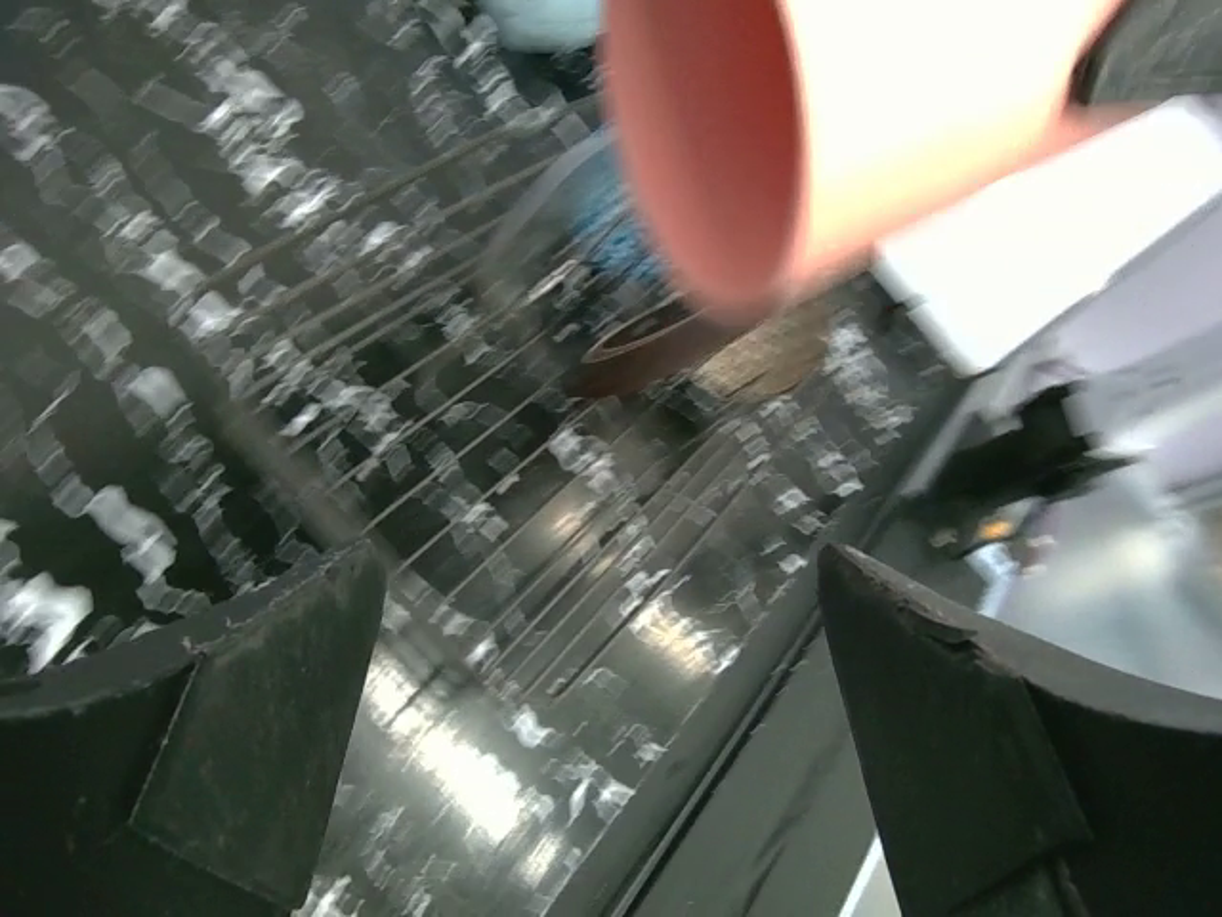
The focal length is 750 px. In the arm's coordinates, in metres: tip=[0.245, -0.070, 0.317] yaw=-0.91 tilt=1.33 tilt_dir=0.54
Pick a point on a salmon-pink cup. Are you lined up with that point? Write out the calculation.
Salmon-pink cup: pixel (760, 119)
Where the gripper would land, going straight down: (360, 718)
Gap right in the image ≈ 0.024 m
Gap up in the image ≈ 0.102 m
Image right, in the arm's axes = (cos(yaw), sin(yaw)) = (cos(-0.91), sin(-0.91)) = (0.614, -0.790)
Image up, in the arm's axes = (-sin(yaw), cos(yaw)) = (0.790, 0.614)
Move = gap right × image right + gap up × image up = 0.024 × (0.614, -0.790) + 0.102 × (0.790, 0.614) = (0.095, 0.044) m
New position = tip + move = (0.245, -0.070) + (0.095, 0.044) = (0.340, -0.026) m
Length of the move = √(0.095² + 0.044²) = 0.105 m
Lined up (within 0.02 m)? 0.105 ≥ 0.02, so no
